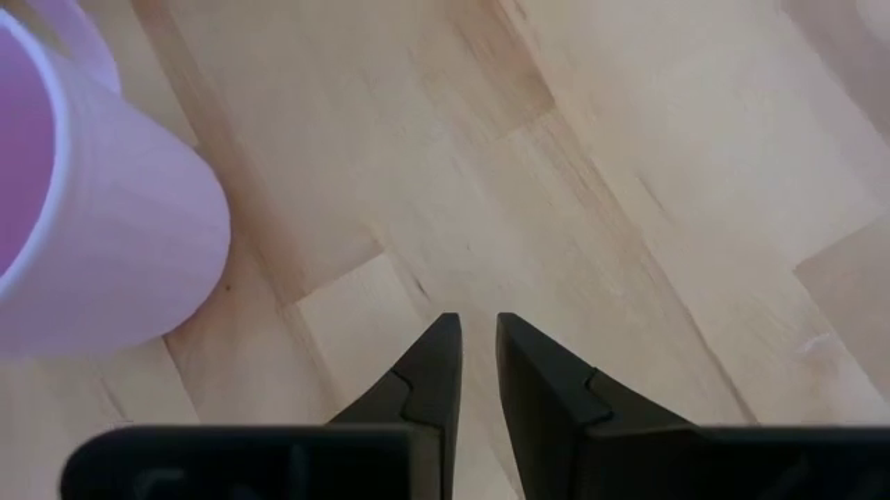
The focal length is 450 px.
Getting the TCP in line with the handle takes 14 centimetres to the left and 7 centimetres up.
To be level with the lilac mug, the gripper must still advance 1 centimetre.
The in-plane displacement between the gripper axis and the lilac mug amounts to 9 centimetres to the left and 2 centimetres up.
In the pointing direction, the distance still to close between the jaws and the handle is 8 centimetres.
